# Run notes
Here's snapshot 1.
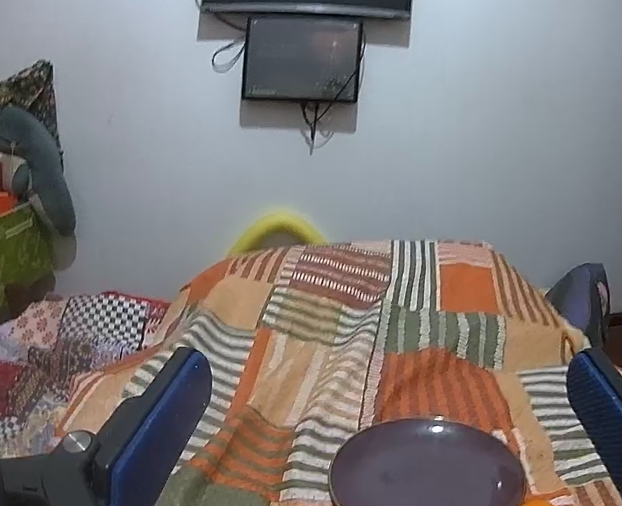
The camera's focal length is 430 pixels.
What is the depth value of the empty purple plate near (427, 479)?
0.375 metres
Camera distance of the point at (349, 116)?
1.423 metres
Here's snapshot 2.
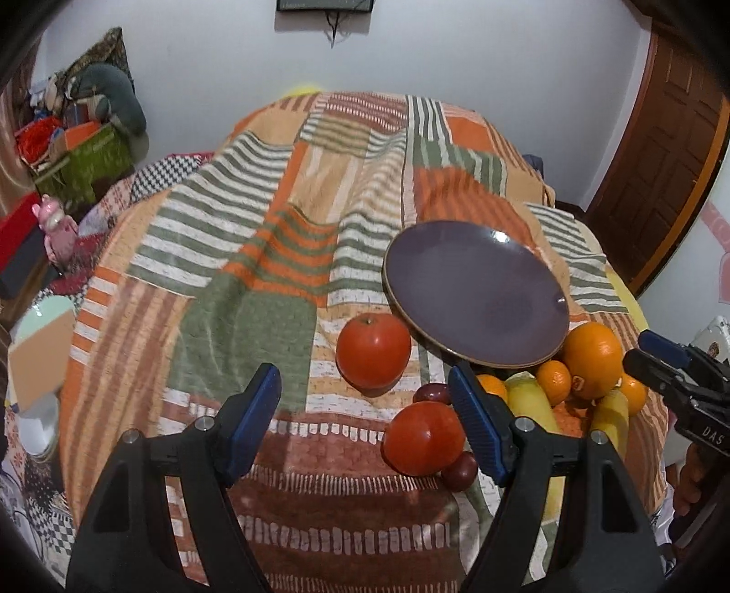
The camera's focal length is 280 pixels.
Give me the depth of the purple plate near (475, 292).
0.252 metres
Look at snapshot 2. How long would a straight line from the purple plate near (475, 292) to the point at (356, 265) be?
0.114 metres
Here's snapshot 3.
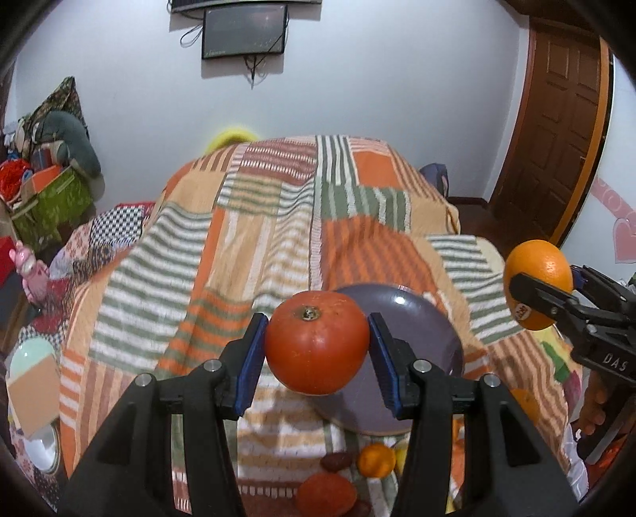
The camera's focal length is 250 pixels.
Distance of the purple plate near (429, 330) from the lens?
0.261 metres
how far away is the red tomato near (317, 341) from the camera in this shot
0.089 metres
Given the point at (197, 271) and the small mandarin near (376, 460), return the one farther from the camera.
the point at (197, 271)
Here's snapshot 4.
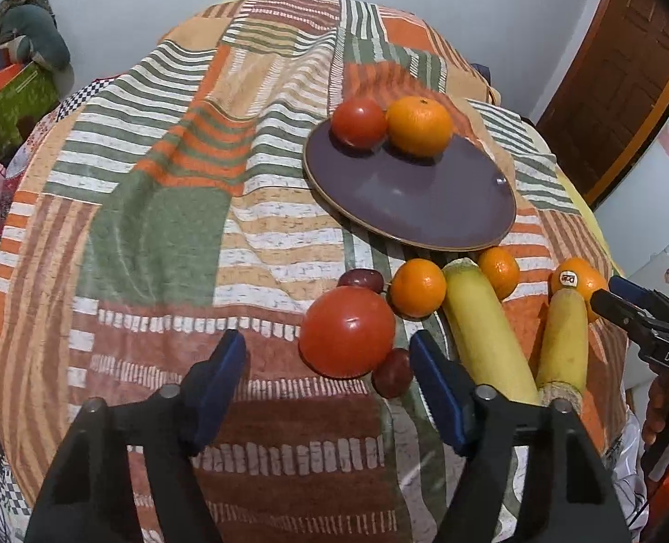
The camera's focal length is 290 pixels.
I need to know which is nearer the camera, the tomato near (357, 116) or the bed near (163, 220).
the bed
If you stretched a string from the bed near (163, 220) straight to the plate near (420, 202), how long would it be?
0.193 metres
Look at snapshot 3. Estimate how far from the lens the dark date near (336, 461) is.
0.148 metres
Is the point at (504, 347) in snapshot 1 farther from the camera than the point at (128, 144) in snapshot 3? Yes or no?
no
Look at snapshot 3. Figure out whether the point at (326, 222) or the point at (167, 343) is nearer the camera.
the point at (167, 343)
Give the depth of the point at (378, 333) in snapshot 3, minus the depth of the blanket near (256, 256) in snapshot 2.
-0.132 metres
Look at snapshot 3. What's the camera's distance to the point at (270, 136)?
1.164 metres
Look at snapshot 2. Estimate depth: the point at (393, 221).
0.310 metres
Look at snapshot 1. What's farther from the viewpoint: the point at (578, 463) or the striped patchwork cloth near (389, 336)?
the striped patchwork cloth near (389, 336)
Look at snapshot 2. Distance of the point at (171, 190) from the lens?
0.243 metres
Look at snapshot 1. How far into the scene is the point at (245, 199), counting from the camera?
1.514 metres
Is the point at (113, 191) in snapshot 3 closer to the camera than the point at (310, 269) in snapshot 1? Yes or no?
no
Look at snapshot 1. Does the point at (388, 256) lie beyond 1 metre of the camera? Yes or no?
no
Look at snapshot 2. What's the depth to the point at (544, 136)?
1.254 metres
